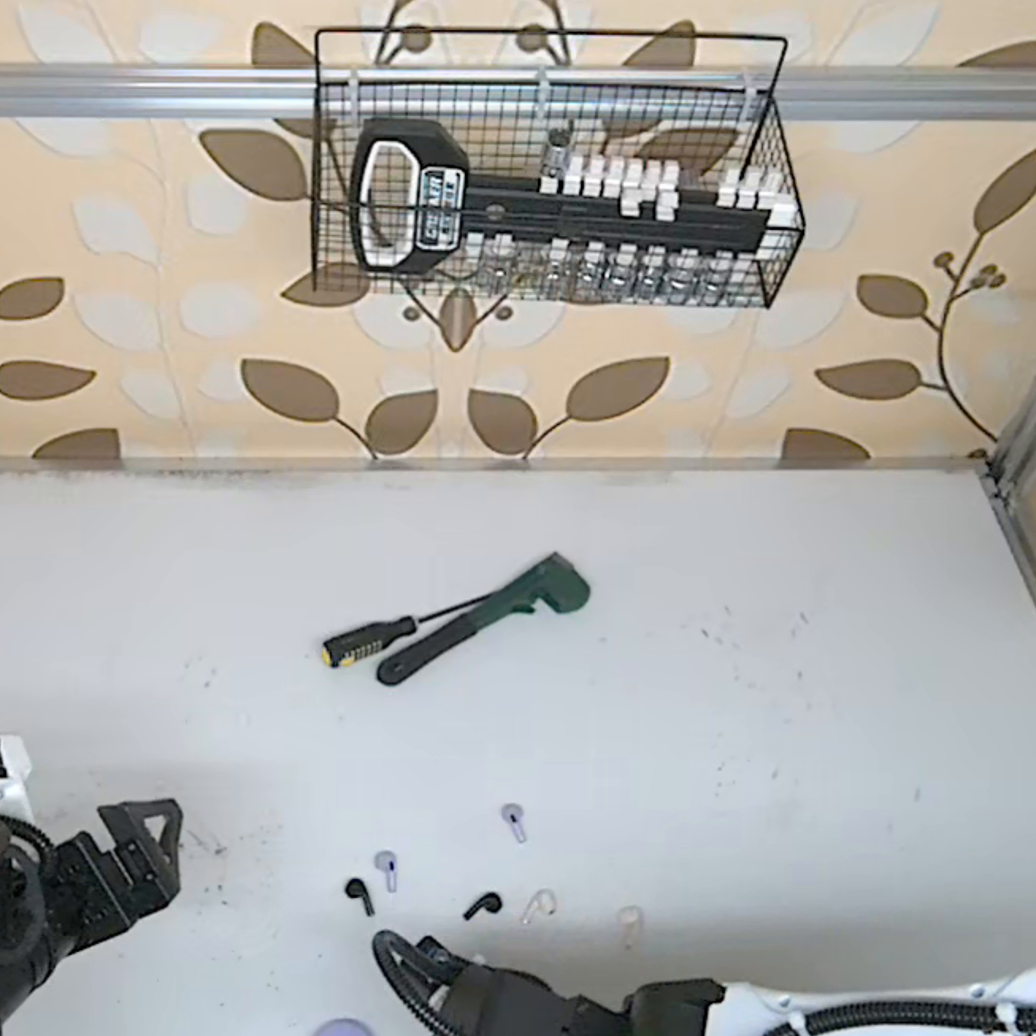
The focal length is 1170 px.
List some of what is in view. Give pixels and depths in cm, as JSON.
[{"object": "black yellow screwdriver", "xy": [338, 652], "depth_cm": 105.1}, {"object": "green pipe wrench", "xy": [556, 584], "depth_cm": 110.9}]
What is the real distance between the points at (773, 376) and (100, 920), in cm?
84.6
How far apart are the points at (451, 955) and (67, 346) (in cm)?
70.4
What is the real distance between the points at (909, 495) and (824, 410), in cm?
12.9
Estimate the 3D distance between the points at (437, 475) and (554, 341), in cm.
19.3
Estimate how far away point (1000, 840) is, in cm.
95.6
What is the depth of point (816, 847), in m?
0.96
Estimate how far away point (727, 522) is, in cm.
121.4
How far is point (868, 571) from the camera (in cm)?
113.2
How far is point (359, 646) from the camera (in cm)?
105.5
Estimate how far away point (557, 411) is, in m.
1.21
